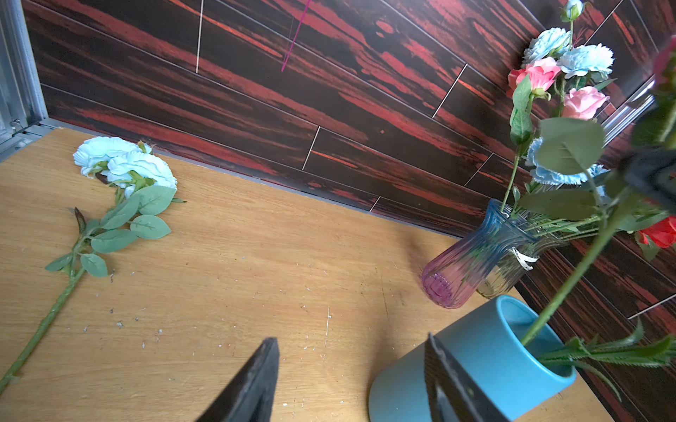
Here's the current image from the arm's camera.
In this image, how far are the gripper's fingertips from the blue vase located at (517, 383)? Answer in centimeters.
about 17.2 cm
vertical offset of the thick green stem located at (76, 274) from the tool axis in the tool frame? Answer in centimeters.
down 8.3 cm
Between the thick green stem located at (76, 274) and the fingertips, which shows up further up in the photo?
the thick green stem located at (76, 274)
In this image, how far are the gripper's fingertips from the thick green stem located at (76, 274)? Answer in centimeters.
about 33.5 cm
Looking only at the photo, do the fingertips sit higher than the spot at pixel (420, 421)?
yes
